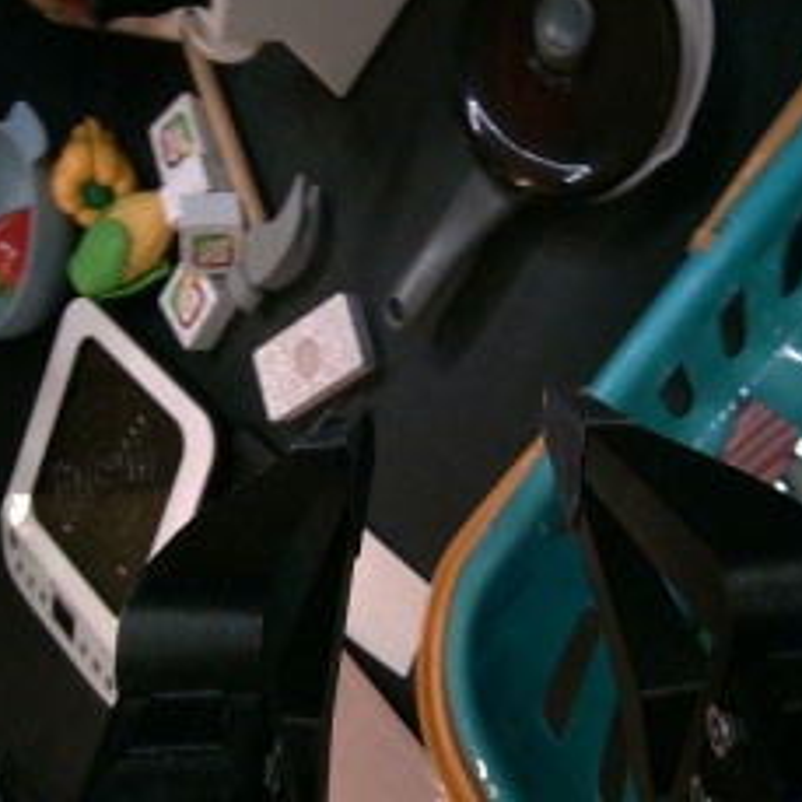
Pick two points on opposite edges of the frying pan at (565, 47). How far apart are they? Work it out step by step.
Real size ≈ 10.5 cm
Opposite edges: (457, 99), (671, 156)
Apparent size = √((671 − 457)² + (156 − 99)²) = 221 px
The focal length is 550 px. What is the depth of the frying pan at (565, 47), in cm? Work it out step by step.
Depth = focal length × real size / apparent size = 550 × 10.5 / 221 = 26.1 cm
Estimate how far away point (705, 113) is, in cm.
27.8
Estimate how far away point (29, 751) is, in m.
0.425
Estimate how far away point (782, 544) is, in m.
0.074
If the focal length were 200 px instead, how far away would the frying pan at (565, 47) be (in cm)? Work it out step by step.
Depth = focal length × real size / apparent size = 200 × 10.5 / 221 = 9.5 cm
